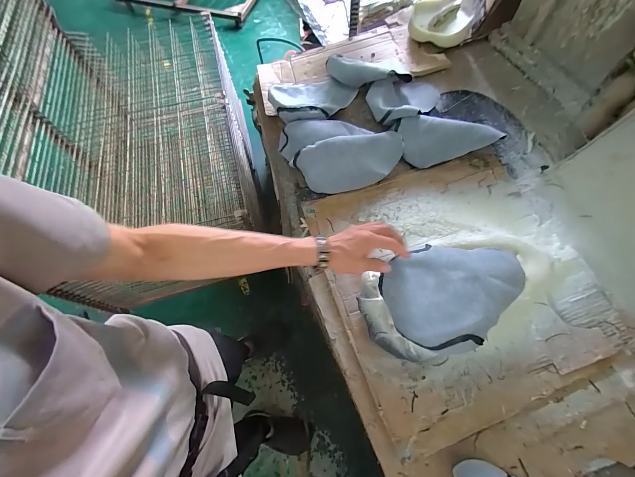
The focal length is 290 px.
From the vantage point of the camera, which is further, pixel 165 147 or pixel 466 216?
pixel 165 147

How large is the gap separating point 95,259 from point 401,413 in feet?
1.855

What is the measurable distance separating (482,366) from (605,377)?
25.4 centimetres

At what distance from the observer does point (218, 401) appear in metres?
0.460

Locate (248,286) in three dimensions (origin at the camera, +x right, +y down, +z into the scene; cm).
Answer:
(-35.0, 24.5, 146.3)

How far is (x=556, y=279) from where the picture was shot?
654mm

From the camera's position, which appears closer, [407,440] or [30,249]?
[30,249]

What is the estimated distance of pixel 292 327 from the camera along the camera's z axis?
139.9cm

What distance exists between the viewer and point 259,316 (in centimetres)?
141.6

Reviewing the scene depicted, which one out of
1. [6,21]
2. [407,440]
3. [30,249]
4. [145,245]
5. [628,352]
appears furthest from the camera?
[6,21]

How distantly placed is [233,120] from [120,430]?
1227 millimetres

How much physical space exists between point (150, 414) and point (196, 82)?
4.633 feet

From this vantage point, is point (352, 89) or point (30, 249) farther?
point (352, 89)

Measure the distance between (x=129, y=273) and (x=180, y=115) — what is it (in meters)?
1.228

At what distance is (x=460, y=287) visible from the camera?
0.525m

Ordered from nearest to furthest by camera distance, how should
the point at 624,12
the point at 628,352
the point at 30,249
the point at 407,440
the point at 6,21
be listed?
the point at 30,249
the point at 407,440
the point at 628,352
the point at 624,12
the point at 6,21

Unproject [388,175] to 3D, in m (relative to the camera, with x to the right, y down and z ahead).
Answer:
(0.197, -0.174, 0.797)

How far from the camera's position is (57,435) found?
22.9 centimetres

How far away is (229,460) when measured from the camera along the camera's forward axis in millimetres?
455

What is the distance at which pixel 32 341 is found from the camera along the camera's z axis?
239 mm

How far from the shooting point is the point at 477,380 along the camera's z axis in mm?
580

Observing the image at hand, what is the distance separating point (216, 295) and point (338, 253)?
113.7 centimetres

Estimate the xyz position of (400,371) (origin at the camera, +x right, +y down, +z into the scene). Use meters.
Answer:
(0.170, 0.270, 0.590)
